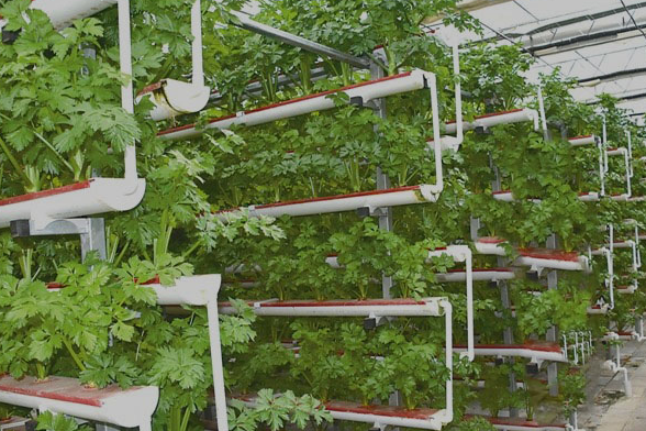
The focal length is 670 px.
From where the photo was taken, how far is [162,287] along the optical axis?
7.23 feet

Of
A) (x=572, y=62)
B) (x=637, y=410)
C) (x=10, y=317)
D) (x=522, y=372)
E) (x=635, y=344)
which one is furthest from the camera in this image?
(x=572, y=62)

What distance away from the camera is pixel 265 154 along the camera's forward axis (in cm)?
438

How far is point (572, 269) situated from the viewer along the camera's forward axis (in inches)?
212

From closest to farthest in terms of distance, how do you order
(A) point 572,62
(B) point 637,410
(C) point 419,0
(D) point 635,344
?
1. (C) point 419,0
2. (B) point 637,410
3. (D) point 635,344
4. (A) point 572,62

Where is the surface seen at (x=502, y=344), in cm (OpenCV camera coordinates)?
(140, 101, 514)

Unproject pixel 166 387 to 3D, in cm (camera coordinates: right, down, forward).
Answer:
(-55, 61, 238)

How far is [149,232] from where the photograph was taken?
2.40 metres

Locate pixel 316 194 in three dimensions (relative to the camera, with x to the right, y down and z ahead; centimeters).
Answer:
(-4, -14, 451)

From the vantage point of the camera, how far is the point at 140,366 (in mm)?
2475

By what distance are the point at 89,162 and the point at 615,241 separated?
749 cm

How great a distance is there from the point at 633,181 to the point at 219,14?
8079 mm

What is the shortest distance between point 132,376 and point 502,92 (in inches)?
159

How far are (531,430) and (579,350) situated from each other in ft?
6.94

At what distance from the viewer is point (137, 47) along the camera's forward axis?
89.9 inches

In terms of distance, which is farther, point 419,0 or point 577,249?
point 577,249

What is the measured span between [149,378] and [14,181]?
1.06 metres

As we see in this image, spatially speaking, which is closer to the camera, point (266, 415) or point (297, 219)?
point (266, 415)

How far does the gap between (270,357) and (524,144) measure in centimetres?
266

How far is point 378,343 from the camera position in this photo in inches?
162

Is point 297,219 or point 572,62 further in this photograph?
point 572,62

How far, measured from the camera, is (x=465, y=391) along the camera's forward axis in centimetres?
468

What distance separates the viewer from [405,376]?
3952mm
